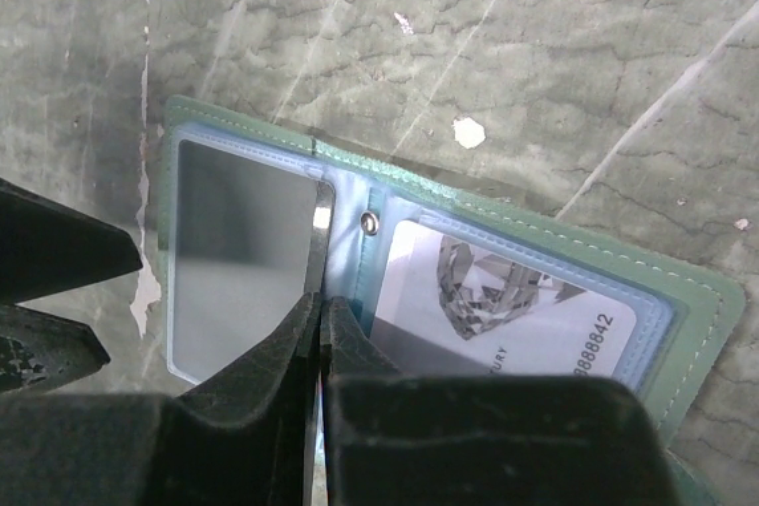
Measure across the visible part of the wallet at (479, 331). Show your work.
True size ≈ 16.9 cm
Edges: (159, 230), (693, 399)
Size in pixels = sqrt((693 - 159)^2 + (399 - 230)^2) = 560 px
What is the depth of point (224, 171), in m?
0.162
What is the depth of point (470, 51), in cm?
11.4
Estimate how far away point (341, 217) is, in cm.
14.1
